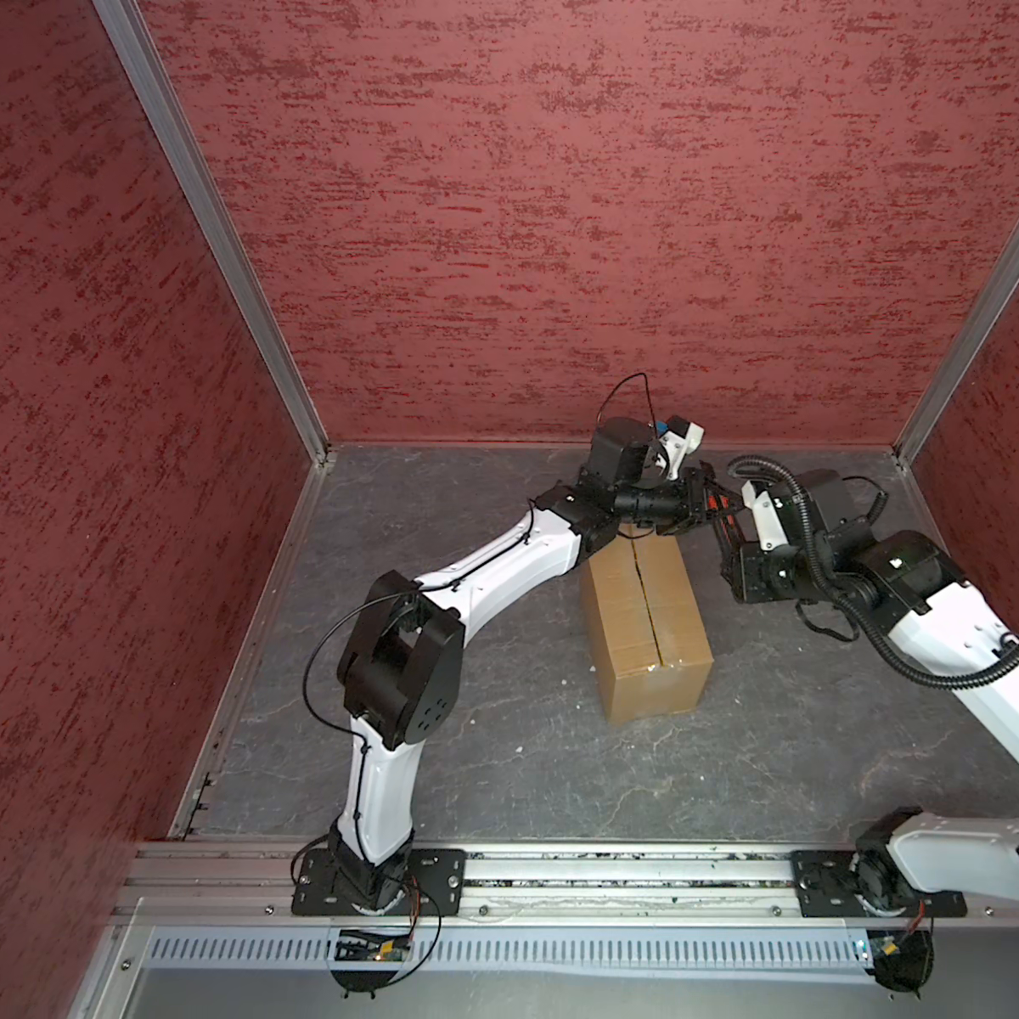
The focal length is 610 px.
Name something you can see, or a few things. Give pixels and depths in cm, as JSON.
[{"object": "white slotted cable duct", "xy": [311, 953], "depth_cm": 71.5}]
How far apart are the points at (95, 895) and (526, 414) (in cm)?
91.7
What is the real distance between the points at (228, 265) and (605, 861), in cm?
101.4
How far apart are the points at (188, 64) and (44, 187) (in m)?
0.264
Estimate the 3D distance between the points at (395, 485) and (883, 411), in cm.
95.8
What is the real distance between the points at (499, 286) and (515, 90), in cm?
28.0
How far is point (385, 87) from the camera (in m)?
0.776
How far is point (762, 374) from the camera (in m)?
1.122
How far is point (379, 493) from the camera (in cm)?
115.0
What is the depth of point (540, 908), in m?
0.742
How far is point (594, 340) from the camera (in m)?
1.059
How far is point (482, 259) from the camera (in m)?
0.950
